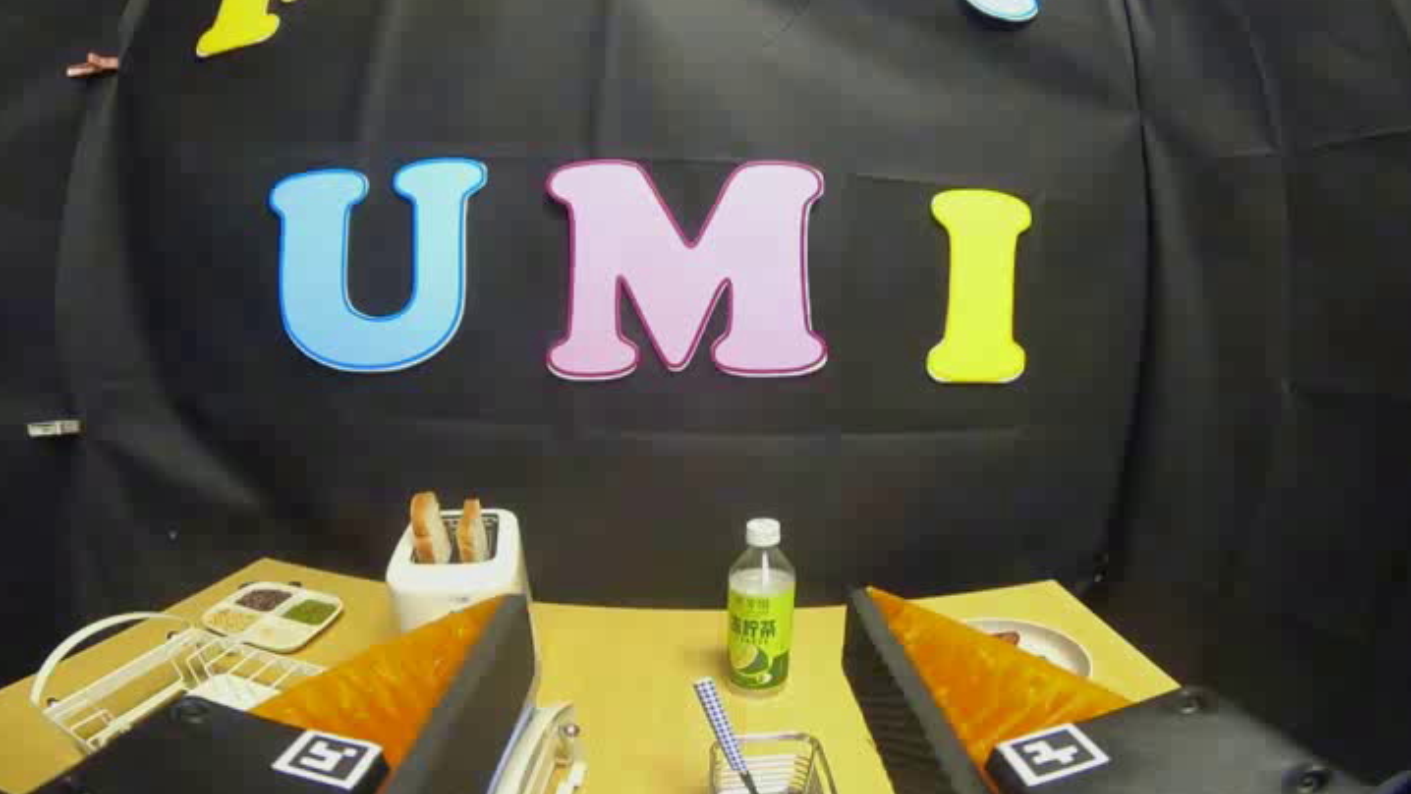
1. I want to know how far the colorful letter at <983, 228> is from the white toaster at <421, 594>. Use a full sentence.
The white toaster at <421, 594> lies at a distance from the colorful letter at <983, 228> of about 82.8 cm.
